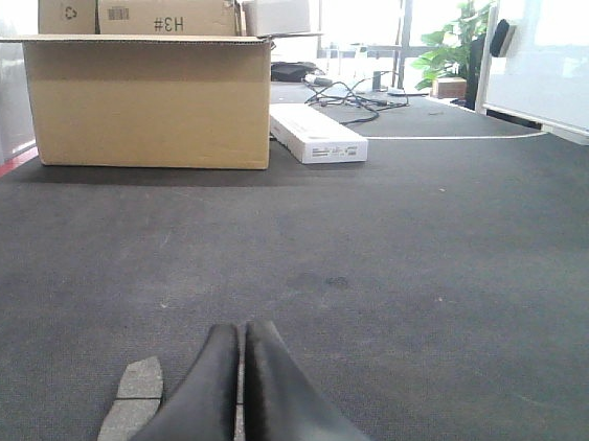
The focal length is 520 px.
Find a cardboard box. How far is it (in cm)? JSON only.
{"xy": [125, 99], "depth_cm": 96.8}
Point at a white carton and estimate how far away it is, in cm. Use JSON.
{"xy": [313, 136], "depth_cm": 110.0}
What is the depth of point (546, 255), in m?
0.627
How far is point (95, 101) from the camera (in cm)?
97.1
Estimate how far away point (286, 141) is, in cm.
120.6
